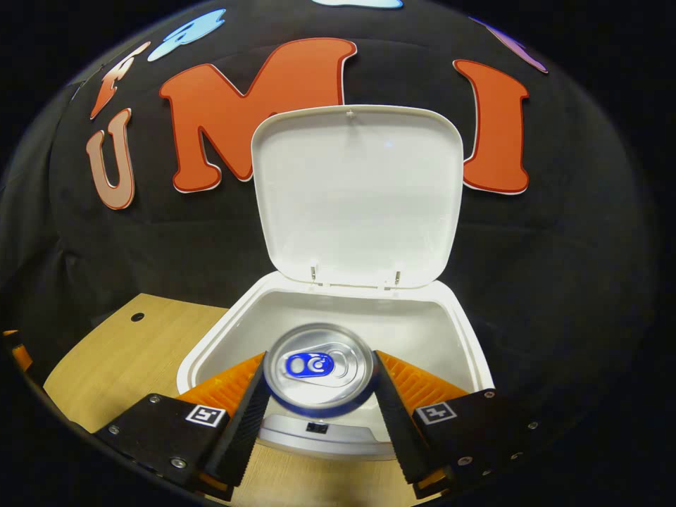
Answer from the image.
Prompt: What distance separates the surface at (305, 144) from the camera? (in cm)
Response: Approx. 17.2 centimetres

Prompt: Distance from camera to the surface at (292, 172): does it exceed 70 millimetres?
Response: Yes

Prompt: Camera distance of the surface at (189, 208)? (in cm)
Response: Approx. 36.6 centimetres

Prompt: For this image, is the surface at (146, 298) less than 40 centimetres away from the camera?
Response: No

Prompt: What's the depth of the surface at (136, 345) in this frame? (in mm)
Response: Approx. 366 millimetres

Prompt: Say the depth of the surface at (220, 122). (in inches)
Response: Approx. 10.3 inches

